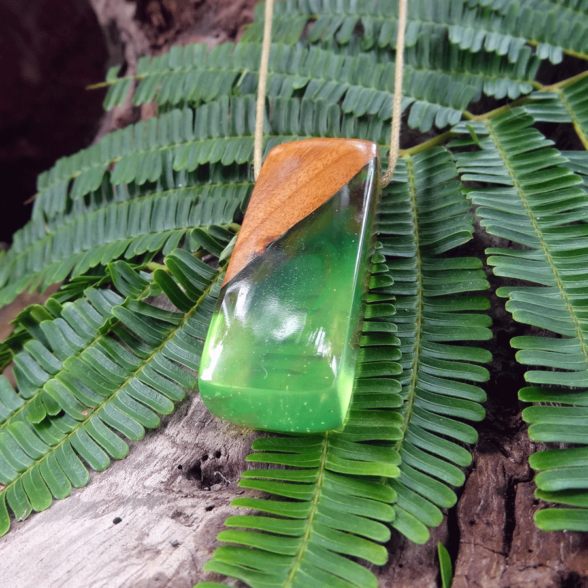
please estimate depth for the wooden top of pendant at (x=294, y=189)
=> Around 121 mm.
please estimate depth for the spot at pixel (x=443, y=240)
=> Around 122 mm.
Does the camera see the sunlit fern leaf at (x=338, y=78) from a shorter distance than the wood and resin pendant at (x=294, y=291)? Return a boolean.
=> False
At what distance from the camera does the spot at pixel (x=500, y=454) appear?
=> Around 113 mm.
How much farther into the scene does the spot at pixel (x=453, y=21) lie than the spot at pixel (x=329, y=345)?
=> Around 41 mm.
